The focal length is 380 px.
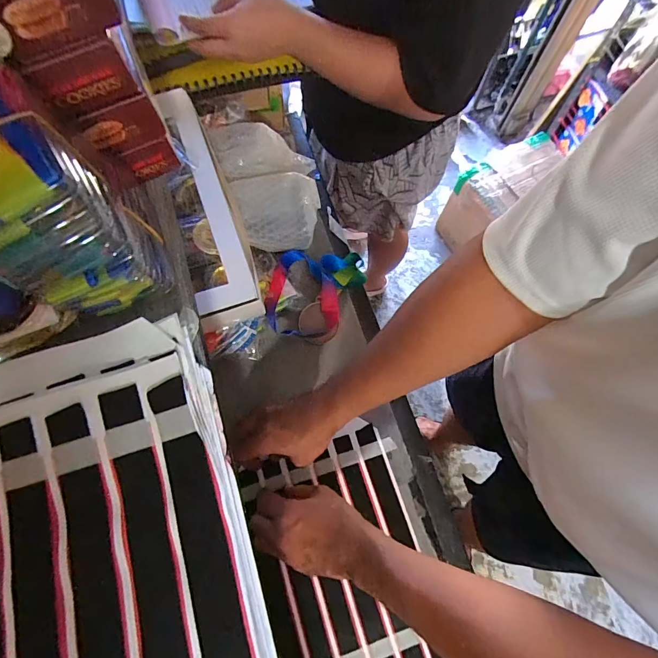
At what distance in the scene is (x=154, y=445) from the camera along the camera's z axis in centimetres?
25.0

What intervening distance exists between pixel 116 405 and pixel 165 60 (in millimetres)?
498

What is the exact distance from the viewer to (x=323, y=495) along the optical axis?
1.525 feet

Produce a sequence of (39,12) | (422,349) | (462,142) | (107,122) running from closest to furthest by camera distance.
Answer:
1. (39,12)
2. (107,122)
3. (422,349)
4. (462,142)

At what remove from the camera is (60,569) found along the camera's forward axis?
23.3cm

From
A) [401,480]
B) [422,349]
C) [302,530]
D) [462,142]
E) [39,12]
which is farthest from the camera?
[462,142]

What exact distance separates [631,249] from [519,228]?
0.216ft

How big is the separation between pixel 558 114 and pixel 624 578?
1482 millimetres

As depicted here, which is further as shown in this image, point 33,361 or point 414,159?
point 414,159

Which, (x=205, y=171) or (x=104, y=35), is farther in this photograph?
(x=205, y=171)

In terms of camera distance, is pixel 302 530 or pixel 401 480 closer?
pixel 302 530

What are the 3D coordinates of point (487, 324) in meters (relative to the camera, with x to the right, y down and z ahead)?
(0.133, -0.004, 0.327)

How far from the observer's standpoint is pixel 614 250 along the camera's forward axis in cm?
23.0

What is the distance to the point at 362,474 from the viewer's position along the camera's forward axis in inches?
21.37

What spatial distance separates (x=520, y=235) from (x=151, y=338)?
268mm

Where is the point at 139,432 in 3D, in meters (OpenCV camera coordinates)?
(-0.126, 0.068, 0.253)

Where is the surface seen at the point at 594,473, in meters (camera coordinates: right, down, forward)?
(0.200, 0.108, 0.295)

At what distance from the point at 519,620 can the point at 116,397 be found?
339mm

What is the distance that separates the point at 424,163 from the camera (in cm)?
71.9

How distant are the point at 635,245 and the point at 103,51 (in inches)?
13.24

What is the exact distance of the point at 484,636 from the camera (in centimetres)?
29.5

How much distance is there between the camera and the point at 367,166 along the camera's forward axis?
708 mm

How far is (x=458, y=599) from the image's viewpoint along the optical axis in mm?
323
